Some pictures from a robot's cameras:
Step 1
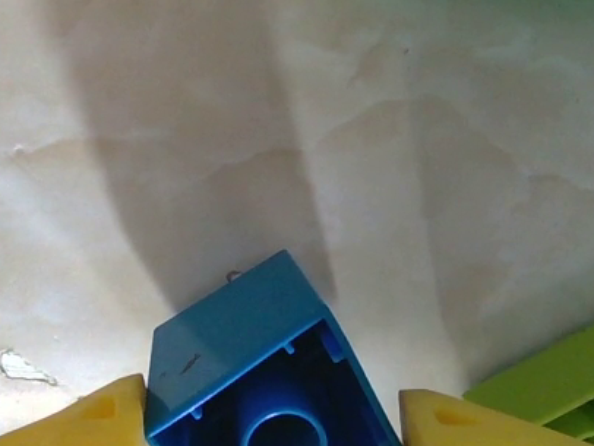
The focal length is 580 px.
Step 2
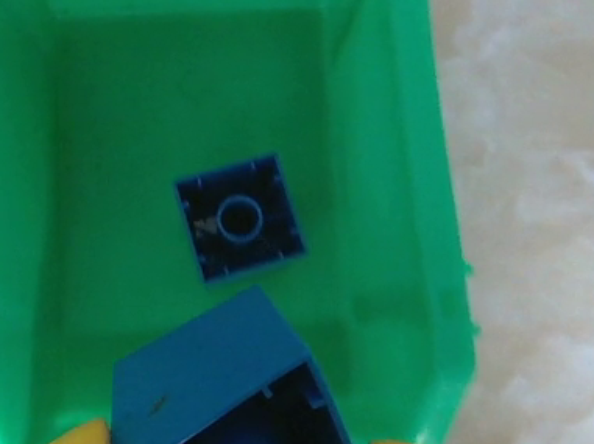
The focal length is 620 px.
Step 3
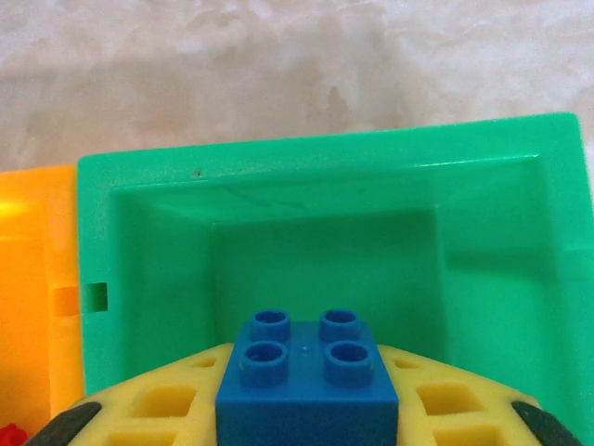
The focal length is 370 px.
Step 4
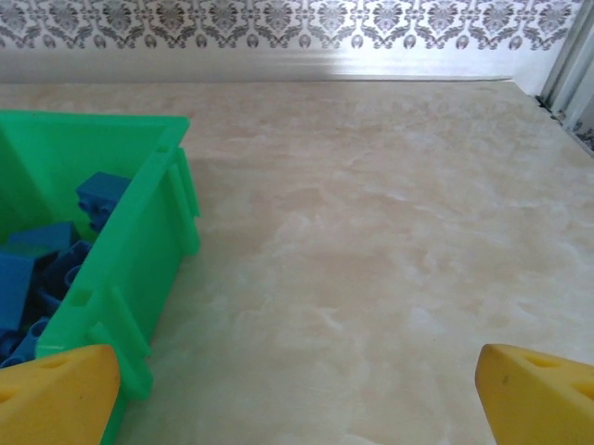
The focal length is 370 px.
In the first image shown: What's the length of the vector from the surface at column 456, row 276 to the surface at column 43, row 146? The surface at column 456, row 276 and the surface at column 43, row 146 are 3.6 inches apart.
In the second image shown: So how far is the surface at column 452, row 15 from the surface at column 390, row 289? The Euclidean distance from the surface at column 452, row 15 to the surface at column 390, row 289 measures 5.0 inches.
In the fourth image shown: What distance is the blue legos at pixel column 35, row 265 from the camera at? The blue legos at pixel column 35, row 265 appears at a camera distance of 6.5 inches.
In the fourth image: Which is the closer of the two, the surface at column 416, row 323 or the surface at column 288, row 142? From the camera's viewpoint, the closer of the surface at column 416, row 323 and the surface at column 288, row 142 is the surface at column 416, row 323.
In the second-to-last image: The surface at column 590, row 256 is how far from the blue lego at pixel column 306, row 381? Measured point to point, the blue lego at pixel column 306, row 381 and the surface at column 590, row 256 are 2.7 inches apart.
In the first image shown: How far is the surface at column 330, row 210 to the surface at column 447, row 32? The real-world distance between the surface at column 330, row 210 and the surface at column 447, row 32 is approximately 1.7 inches.
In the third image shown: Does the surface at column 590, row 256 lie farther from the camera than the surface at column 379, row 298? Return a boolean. False
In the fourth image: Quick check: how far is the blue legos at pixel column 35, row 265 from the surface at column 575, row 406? From the blue legos at pixel column 35, row 265 to the surface at column 575, row 406 it is 7.7 inches.
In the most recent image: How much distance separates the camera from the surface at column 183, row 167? The distance from the camera to the surface at column 183, row 167 is 7.6 inches.
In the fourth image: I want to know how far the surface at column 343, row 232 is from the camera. In camera coordinates, the surface at column 343, row 232 has a depth of 9.8 inches.
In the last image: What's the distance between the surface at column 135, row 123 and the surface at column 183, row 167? The 3D distance between the surface at column 135, row 123 and the surface at column 183, row 167 comes to 1.6 inches.
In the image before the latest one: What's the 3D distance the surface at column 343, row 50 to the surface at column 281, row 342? As the crow flies, the surface at column 343, row 50 to the surface at column 281, row 342 is 5.5 inches.
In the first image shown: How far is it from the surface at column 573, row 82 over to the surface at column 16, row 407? The surface at column 573, row 82 and the surface at column 16, row 407 sit about 5.4 inches from each other.
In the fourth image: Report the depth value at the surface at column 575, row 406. The surface at column 575, row 406 lies at roughly 2.5 inches from the camera.
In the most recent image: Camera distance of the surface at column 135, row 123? The surface at column 135, row 123 is at a depth of 8.0 inches.
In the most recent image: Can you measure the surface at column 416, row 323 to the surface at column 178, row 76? The distance from the surface at column 416, row 323 to the surface at column 178, row 76 is 15.8 inches.
